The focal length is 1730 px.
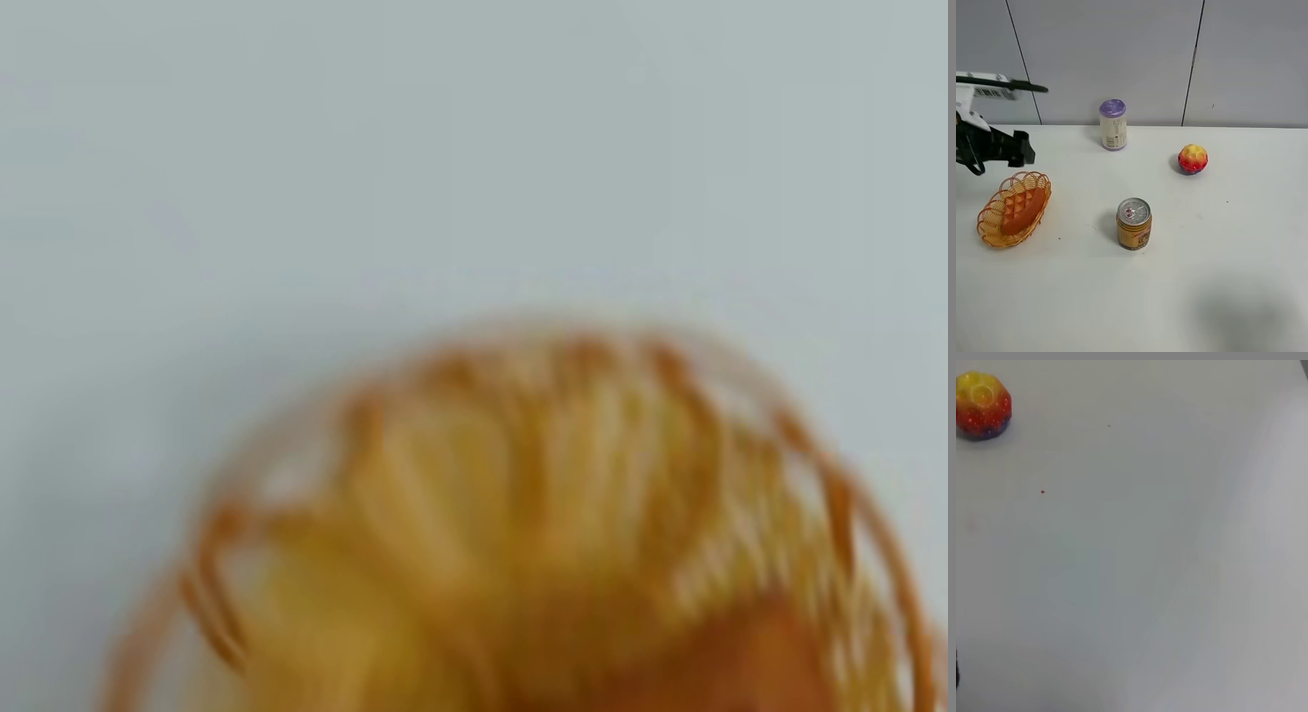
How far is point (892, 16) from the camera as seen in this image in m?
0.284

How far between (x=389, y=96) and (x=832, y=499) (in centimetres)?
9.5

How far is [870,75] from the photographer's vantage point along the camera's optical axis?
0.924 feet

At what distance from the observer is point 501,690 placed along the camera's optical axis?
0.233 meters

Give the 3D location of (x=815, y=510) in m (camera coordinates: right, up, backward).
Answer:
(0.053, -0.024, -0.265)

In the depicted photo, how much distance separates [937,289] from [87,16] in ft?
0.466

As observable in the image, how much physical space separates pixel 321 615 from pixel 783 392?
0.083 metres

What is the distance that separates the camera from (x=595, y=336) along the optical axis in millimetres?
271

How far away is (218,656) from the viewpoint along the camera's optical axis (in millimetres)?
262

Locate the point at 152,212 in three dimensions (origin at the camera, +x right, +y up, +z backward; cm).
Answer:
(-5.0, 2.2, -27.6)

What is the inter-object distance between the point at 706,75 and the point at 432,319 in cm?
6.0

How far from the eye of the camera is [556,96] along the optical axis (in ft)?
0.914

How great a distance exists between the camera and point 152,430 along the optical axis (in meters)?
0.269

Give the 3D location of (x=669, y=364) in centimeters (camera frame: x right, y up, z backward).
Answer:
(3.1, -0.1, -27.0)

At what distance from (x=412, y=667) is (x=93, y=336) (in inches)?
3.05

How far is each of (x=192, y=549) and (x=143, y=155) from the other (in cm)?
6.3

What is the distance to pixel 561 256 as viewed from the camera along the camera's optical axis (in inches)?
10.76

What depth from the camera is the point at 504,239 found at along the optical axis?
0.274m
